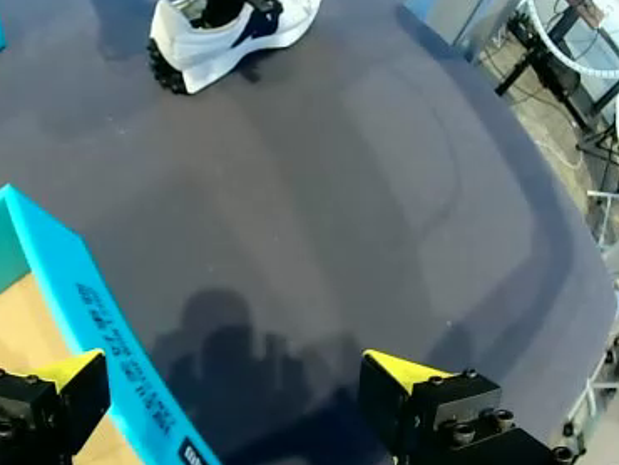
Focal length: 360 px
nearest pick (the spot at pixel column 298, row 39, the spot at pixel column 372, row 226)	the spot at pixel column 372, row 226
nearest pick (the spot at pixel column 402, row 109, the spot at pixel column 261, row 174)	the spot at pixel column 261, row 174
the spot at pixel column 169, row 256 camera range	13 inches
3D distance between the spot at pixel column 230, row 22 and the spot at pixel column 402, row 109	10 inches
